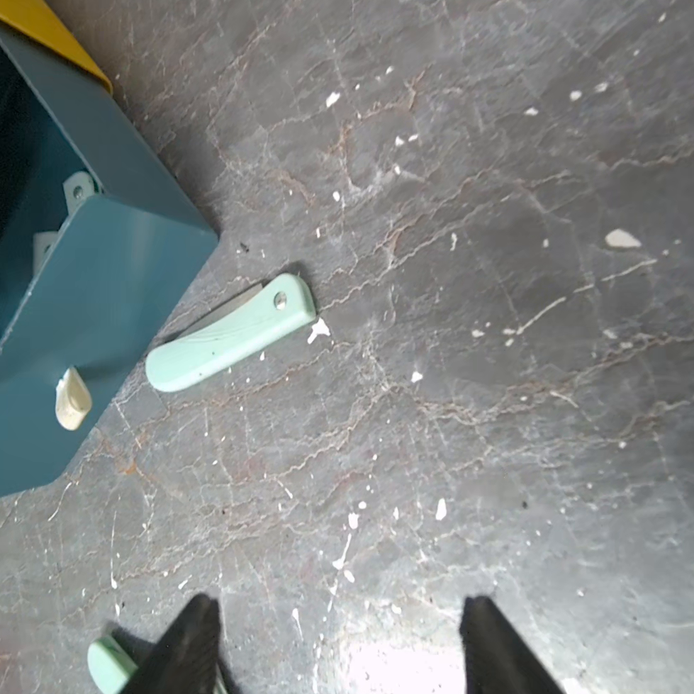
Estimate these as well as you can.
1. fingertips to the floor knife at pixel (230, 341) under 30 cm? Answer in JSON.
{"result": true}
